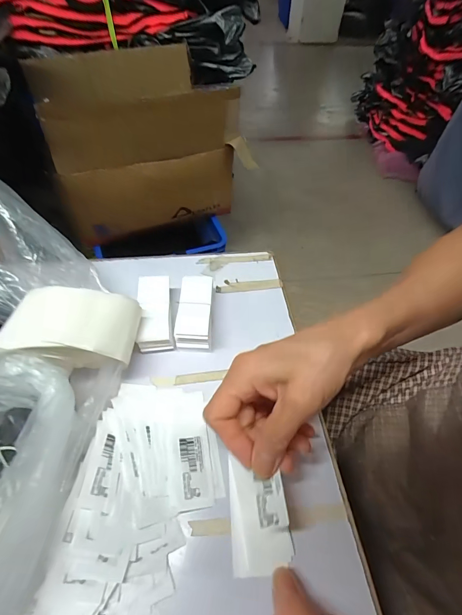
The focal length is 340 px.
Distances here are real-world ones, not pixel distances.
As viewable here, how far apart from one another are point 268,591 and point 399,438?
187mm

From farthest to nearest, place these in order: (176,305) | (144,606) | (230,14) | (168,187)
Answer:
(230,14) > (168,187) > (176,305) > (144,606)

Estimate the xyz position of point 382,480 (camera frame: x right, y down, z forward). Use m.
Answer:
(0.141, 0.161, 0.313)

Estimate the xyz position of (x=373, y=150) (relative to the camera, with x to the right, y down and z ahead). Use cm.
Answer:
(84.5, -93.2, 199.3)

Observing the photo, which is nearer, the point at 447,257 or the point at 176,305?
the point at 447,257

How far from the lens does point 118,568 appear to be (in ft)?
0.69

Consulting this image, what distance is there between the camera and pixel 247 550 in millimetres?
232

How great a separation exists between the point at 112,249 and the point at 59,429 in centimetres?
89.6

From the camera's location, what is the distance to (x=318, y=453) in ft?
0.90

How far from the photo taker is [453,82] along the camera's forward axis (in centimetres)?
157.7

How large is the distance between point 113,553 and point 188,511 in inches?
2.12

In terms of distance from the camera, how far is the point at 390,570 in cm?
27.1

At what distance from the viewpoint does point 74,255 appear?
335 mm

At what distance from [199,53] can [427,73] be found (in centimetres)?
125.7

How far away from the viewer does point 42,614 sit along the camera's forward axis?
0.622 feet

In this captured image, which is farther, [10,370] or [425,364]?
[425,364]

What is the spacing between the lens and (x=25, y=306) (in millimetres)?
268

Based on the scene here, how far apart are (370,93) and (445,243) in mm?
2515

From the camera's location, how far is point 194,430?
10.78 inches

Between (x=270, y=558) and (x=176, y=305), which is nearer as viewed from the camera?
(x=270, y=558)

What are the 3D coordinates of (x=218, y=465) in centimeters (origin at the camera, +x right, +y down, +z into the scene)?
(-1.0, 12.5, 26.5)

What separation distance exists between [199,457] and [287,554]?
0.09 m

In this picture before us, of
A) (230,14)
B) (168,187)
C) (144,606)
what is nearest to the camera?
(144,606)
